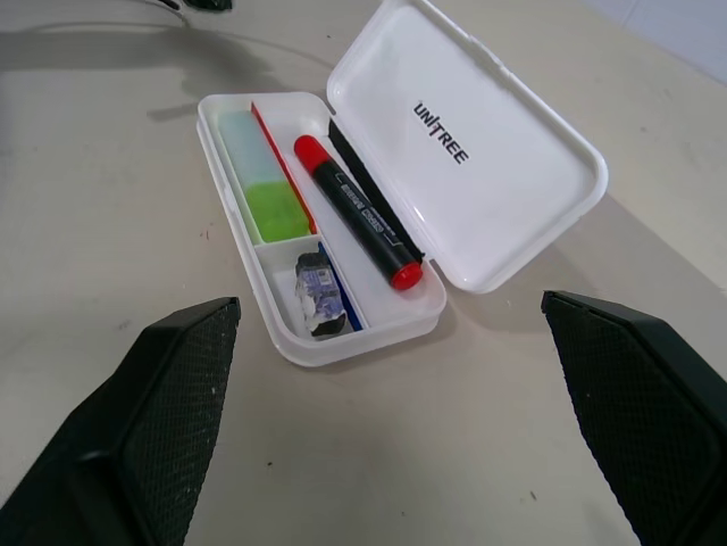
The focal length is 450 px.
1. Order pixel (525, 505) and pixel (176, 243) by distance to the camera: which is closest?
pixel (525, 505)
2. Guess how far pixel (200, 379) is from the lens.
approximately 0.079 m
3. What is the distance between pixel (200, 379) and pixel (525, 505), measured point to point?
approximately 0.152 m
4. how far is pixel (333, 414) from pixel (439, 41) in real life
approximately 0.207 m
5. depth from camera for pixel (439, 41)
approximately 0.251 m
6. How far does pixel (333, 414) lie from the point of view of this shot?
approximately 0.186 m
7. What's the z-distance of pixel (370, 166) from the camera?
approximately 0.269 m
